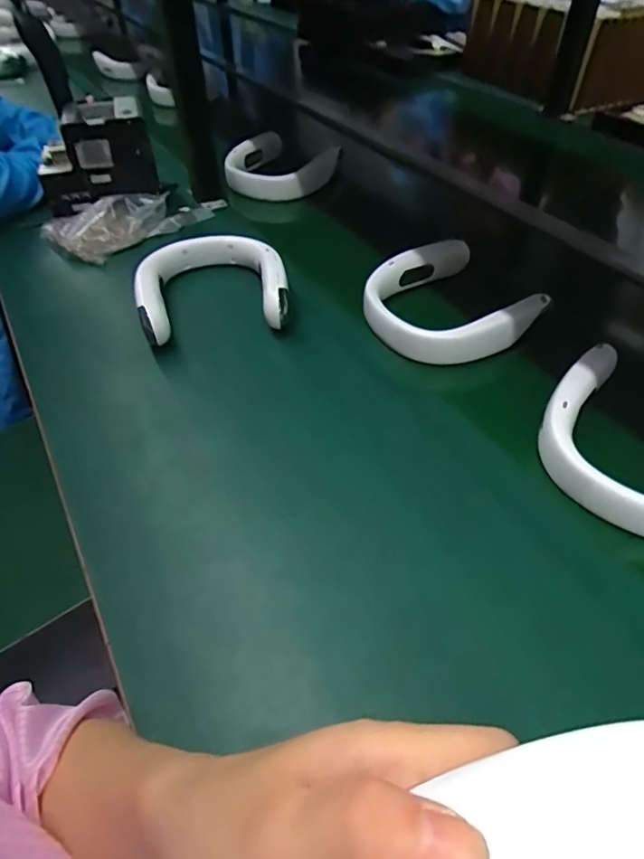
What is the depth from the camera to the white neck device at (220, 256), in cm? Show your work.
Opposite edges: (133, 290), (288, 290)
Physical span across the line of sight ~ 20.0 cm
Span in pixels = 288 - 133 = 155 px
Focal length ~ 510 px
Depth = focal length * physical span / span in pixels = 510 * 20.0 / 155 = 65.8 cm
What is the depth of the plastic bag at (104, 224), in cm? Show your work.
Opposite edges: (49, 244), (167, 193)
Physical span across the line of sight ~ 19.5 cm
Span in pixels = sqrt((167 - 49)**2 + (244 - 193)**2) = 129 px
Depth = focal length * physical span / span in pixels = 510 * 19.5 / 129 = 77.1 cm
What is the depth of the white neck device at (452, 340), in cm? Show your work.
Opposite edges: (363, 302), (550, 302)
Physical span across the line of sight ~ 24.1 cm
Span in pixels = 550 - 363 = 187 px
Depth = focal length * physical span / span in pixels = 510 * 24.1 / 187 = 65.7 cm
